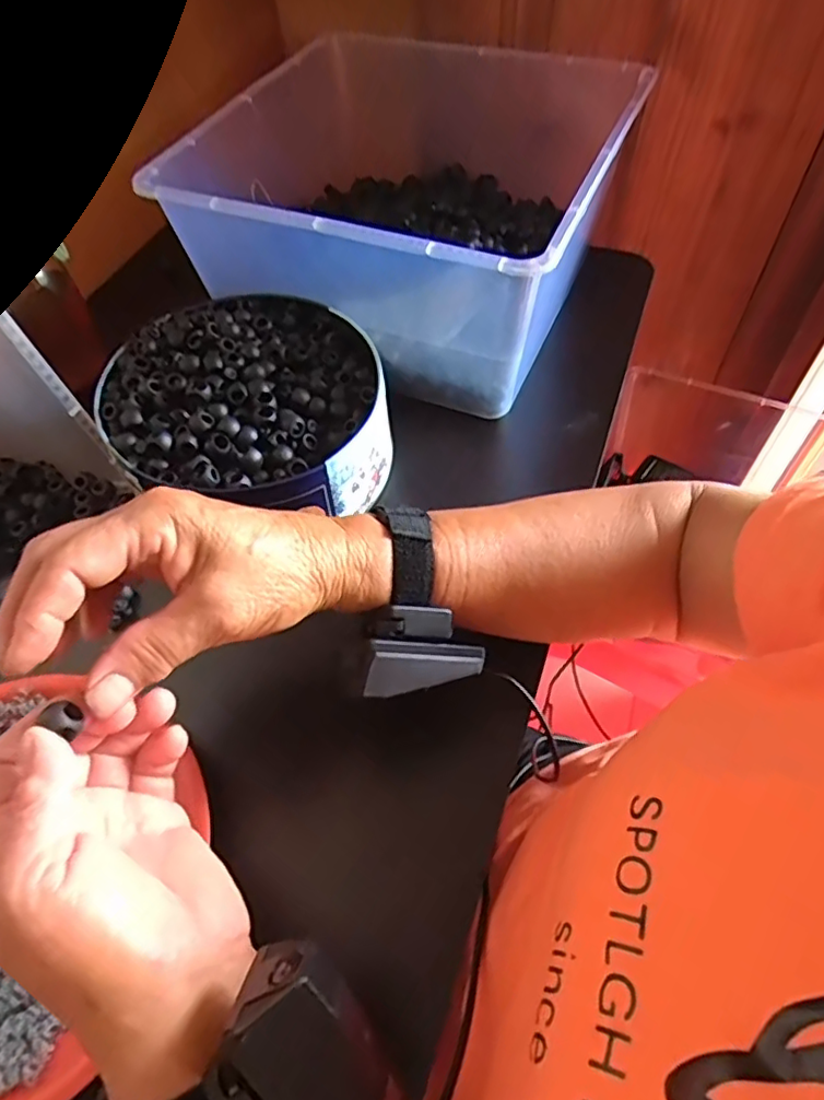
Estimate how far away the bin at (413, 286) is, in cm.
51.8
